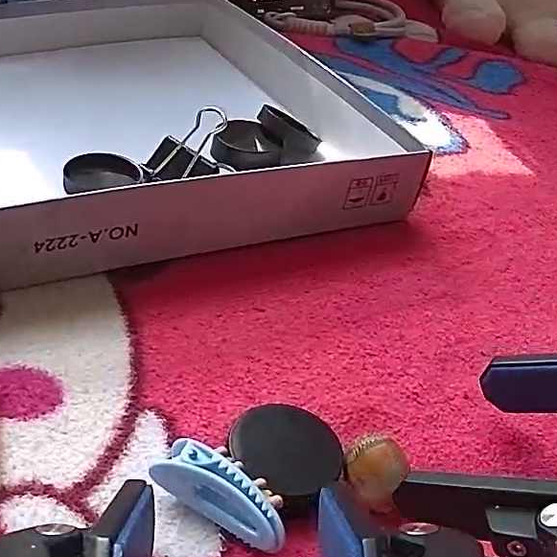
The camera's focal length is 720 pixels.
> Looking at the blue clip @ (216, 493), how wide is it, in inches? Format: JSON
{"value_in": 0.6}
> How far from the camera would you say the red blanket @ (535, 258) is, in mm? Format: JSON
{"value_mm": 301}
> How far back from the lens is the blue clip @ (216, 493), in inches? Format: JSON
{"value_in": 6.9}
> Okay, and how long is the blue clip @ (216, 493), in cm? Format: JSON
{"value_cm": 3.5}
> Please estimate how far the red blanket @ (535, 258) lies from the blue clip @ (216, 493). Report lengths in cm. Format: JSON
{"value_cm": 19.9}
